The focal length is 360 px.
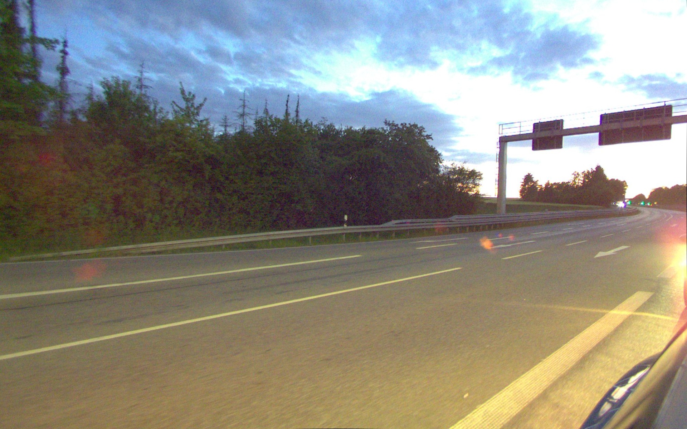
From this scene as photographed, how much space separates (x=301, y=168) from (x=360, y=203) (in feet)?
14.5

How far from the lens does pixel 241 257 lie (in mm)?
11194

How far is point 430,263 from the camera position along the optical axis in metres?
9.74

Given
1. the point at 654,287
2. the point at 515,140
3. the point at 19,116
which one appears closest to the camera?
the point at 654,287

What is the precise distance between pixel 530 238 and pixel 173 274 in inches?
641

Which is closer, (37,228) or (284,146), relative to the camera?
(37,228)

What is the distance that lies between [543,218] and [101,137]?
38.2 metres

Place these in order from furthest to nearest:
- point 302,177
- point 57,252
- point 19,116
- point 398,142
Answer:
1. point 398,142
2. point 302,177
3. point 19,116
4. point 57,252

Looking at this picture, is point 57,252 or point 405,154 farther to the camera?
point 405,154

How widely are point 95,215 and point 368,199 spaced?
15.1 metres

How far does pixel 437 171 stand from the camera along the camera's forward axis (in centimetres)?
2889

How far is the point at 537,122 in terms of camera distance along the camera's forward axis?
2884 centimetres

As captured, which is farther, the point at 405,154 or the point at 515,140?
the point at 515,140

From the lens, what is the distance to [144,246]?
12593 mm

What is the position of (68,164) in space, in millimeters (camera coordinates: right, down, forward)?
(-11366, -1872, 14933)

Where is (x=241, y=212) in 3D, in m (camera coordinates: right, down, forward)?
(-5.25, 0.13, 19.15)

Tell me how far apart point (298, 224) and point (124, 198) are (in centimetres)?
872

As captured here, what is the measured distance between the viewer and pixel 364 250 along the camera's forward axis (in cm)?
1285

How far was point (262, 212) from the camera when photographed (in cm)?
1950

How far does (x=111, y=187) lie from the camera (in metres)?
15.4

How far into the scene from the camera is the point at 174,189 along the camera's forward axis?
16.6m

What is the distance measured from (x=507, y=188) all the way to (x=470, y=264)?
968 inches

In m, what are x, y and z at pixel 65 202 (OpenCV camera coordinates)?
(-11.07, -0.31, 14.38)
